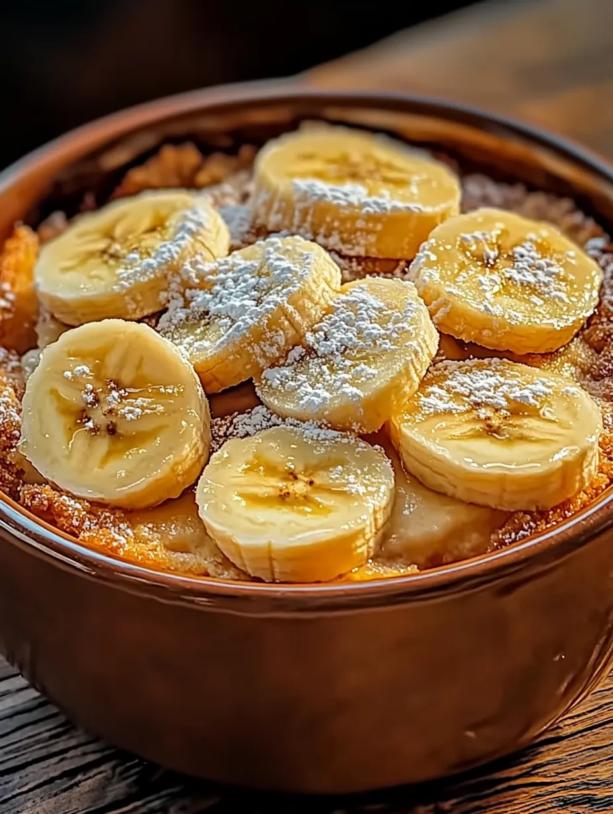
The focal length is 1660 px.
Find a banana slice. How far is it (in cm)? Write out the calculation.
Position in the image: (498, 434)
Opposite edges: (389, 423), (598, 445)
Size in pixels = √((598 − 389)² + (445 − 423)²) = 210 px
Real size ≈ 3.3 cm
Distance = focal length × real size / size in pixels = 1660 × 3.3 / 210 = 26.1 cm
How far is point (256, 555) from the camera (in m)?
0.247
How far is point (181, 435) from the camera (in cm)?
26.3
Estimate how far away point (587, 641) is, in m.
0.256
